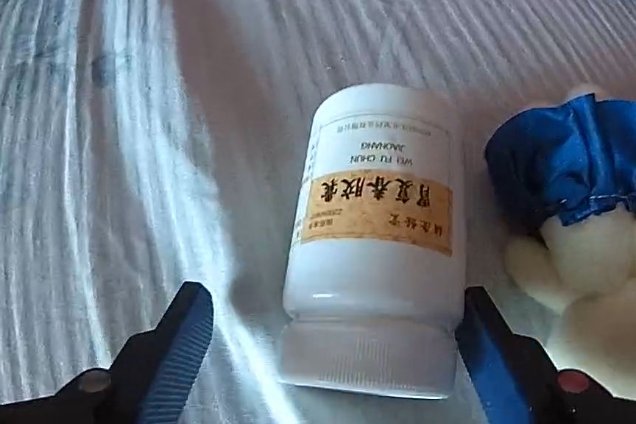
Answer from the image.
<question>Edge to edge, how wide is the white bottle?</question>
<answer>approximately 0.043 metres</answer>
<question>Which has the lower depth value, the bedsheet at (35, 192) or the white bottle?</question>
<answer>the white bottle</answer>
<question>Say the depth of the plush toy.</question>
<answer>approximately 0.105 metres</answer>
